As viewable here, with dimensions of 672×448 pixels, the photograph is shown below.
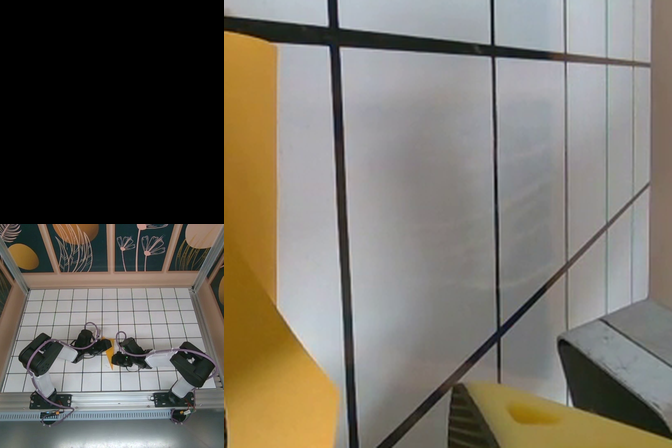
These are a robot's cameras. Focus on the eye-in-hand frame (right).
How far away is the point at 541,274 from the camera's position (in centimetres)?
29.2

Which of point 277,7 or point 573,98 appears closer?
point 277,7

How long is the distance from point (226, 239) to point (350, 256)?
0.05 m

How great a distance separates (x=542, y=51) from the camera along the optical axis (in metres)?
0.28

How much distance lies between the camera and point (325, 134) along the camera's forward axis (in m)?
0.13

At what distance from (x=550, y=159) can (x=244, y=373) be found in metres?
0.21

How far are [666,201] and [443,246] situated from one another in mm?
517

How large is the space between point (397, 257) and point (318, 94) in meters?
0.05

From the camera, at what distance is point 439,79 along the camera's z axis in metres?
0.18

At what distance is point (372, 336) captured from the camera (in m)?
0.16

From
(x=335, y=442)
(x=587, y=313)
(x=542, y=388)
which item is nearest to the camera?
(x=335, y=442)

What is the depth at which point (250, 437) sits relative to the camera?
11.0 cm

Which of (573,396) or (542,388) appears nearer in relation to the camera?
(573,396)

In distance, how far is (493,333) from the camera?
239 mm

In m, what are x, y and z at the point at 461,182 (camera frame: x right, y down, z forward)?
(0.004, -0.013, 0.204)

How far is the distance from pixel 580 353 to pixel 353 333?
0.05m

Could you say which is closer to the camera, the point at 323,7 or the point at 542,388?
the point at 323,7

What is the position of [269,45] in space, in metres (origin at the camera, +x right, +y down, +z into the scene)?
(-0.032, -0.032, 0.113)

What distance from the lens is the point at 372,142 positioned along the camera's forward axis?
6.00 inches

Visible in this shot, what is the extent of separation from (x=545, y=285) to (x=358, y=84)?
7.03 inches

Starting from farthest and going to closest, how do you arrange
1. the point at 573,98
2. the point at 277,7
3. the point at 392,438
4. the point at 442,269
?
the point at 573,98 > the point at 442,269 > the point at 392,438 > the point at 277,7

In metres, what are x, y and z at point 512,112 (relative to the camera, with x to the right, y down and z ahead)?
(0.023, -0.041, 0.246)

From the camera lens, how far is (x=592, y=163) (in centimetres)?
37.8
